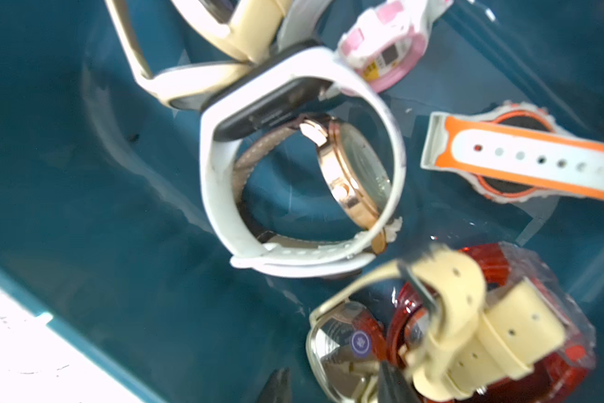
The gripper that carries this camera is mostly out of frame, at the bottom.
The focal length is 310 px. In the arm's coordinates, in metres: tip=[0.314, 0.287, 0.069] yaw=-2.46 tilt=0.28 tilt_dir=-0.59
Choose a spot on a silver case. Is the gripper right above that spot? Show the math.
Silver case: at (341, 356)
Going straight down, the gripper lands at: (339, 330)
Error right in the image ≈ 0.002 m
Error up in the image ≈ -0.009 m
Image right, in the arm's axes = (cos(yaw), sin(yaw)) = (cos(-2.46), sin(-2.46)) = (-0.777, -0.630)
Image up, in the arm's axes = (-sin(yaw), cos(yaw)) = (0.630, -0.777)
Move = error right · image right + error up · image up = 0.002 · (-0.777, -0.630) + (-0.009) · (0.630, -0.777) = (-0.007, 0.006) m
Goal = tip + move = (0.314, 0.287) + (-0.007, 0.006) = (0.307, 0.293) m
Distance to move = √((-0.007)² + 0.006²) = 0.009 m
Lined up (within 0.02 m)? 0.009 < 0.02, so yes
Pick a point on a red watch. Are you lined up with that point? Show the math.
Red watch: at (516, 398)
Going straight down, the gripper lands at: (339, 330)
Error right in the image ≈ 0.071 m
Error up in the image ≈ -0.024 m
Image right, in the arm's axes = (cos(yaw), sin(yaw)) = (cos(-2.46), sin(-2.46)) = (-0.777, -0.630)
Image up, in the arm's axes = (-sin(yaw), cos(yaw)) = (0.630, -0.777)
Move = error right · image right + error up · image up = 0.071 · (-0.777, -0.630) + (-0.024) · (0.630, -0.777) = (-0.070, -0.026) m
Goal = tip + move = (0.314, 0.287) + (-0.070, -0.026) = (0.244, 0.261) m
Distance to move = √((-0.070)² + (-0.026)²) = 0.075 m
Lined up (within 0.02 m)? 0.075 ≥ 0.02, so no
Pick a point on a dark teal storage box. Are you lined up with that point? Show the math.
Dark teal storage box: at (36, 225)
Going straight down, the gripper lands at: (339, 330)
Error right in the image ≈ -0.097 m
Error up in the image ≈ 0.044 m
Image right, in the arm's axes = (cos(yaw), sin(yaw)) = (cos(-2.46), sin(-2.46)) = (-0.777, -0.630)
Image up, in the arm's axes = (-sin(yaw), cos(yaw)) = (0.630, -0.777)
Move = error right · image right + error up · image up = -0.097 · (-0.777, -0.630) + 0.044 · (0.630, -0.777) = (0.103, 0.027) m
Goal = tip + move = (0.314, 0.287) + (0.103, 0.027) = (0.417, 0.314) m
Distance to move = √(0.103² + 0.027²) = 0.106 m
Lined up (within 0.02 m)? 0.106 ≥ 0.02, so no
